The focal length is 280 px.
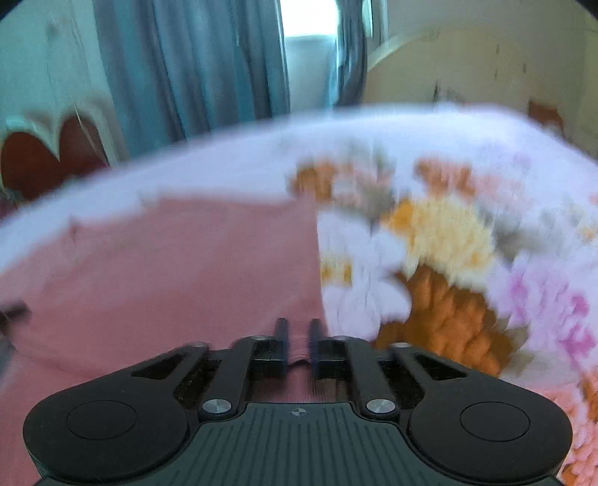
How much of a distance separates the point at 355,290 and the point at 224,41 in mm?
1213

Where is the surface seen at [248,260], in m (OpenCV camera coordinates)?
(-0.042, 0.001, 0.234)

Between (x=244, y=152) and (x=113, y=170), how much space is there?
123.1 cm

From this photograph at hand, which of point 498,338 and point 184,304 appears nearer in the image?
point 498,338

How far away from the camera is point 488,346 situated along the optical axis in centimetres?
15.1

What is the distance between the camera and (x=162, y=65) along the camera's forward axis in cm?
89.8

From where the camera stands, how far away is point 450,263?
210 mm

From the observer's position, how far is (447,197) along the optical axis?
278mm

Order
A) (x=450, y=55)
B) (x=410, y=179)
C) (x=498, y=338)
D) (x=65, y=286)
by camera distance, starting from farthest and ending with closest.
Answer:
1. (x=450, y=55)
2. (x=410, y=179)
3. (x=65, y=286)
4. (x=498, y=338)

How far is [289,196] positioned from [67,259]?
30.1cm

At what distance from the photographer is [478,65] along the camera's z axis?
99.4 centimetres

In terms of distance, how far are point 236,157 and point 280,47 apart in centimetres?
87.6

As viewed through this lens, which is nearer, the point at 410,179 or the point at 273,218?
the point at 273,218

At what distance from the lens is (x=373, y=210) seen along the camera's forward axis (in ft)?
0.905

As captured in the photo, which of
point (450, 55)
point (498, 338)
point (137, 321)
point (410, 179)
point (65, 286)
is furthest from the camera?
point (450, 55)

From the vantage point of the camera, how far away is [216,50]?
0.905m

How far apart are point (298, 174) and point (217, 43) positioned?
1.029 metres

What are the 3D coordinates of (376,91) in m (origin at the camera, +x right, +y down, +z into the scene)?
(0.373, -0.803, 1.123)

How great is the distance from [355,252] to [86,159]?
156.3 centimetres

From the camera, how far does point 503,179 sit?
0.297m

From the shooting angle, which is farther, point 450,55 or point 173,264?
point 450,55

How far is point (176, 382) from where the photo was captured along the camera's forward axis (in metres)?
0.064

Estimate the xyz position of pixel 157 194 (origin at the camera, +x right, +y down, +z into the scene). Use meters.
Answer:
(-0.200, -0.091, 0.353)
